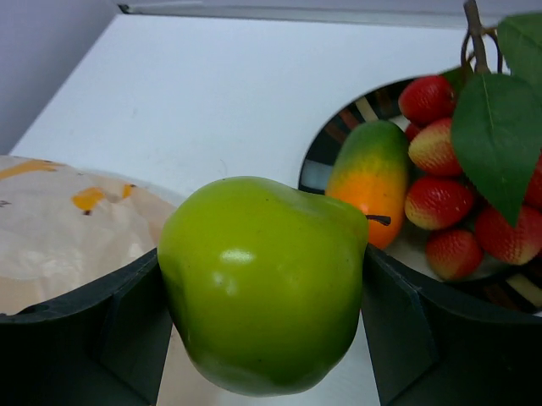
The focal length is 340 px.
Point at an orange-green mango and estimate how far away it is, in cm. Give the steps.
Location: (370, 173)
Opposite edges: (332, 170), (406, 191)
Size in pixels = √((406 - 332)² + (191 - 170)²) = 77 px
True size ≈ 5.8 cm
Distance = focal length × true size / size in pixels = 340 × 5.8 / 77 = 25.6 cm
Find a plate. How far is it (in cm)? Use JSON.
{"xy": [339, 136], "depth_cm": 31.1}
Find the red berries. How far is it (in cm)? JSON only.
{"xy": [440, 204], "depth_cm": 21.0}
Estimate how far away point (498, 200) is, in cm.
17.3
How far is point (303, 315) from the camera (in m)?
0.092
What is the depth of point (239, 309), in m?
0.091
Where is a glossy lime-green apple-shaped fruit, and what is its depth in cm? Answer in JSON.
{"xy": [267, 288], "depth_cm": 9.1}
